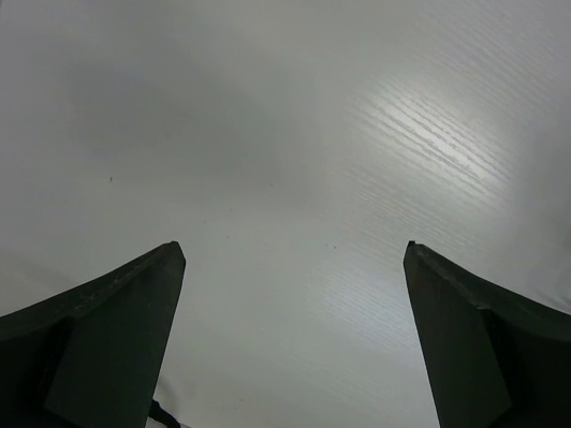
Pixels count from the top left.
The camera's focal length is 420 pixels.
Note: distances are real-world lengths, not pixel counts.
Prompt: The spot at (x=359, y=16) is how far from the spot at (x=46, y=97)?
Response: roughly 8.3 in

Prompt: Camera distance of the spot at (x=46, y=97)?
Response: It's 11.2 in away.

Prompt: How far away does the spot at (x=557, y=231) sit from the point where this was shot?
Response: Roughly 11.7 in from the viewpoint.

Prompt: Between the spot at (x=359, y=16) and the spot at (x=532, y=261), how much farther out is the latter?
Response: Looks like 1.9 in.

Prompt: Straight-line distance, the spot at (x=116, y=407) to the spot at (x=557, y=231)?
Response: Roughly 12.2 in in a straight line.

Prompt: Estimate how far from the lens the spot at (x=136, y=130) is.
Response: It's roughly 11.3 in from the lens.

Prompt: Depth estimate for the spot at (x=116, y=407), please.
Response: Approximately 4.1 in.

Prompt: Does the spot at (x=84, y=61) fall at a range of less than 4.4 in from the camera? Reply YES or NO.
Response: NO.

